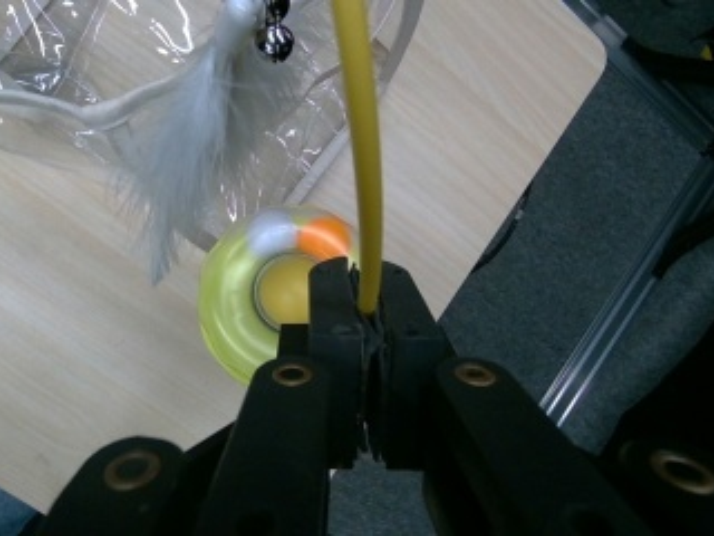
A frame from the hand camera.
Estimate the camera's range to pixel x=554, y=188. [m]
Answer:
1.21
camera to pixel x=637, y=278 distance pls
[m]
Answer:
1.27
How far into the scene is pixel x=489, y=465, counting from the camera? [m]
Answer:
0.06
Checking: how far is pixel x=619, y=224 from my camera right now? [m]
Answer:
1.26
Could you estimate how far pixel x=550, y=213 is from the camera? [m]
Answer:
1.21
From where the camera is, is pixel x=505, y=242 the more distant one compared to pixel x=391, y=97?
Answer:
yes
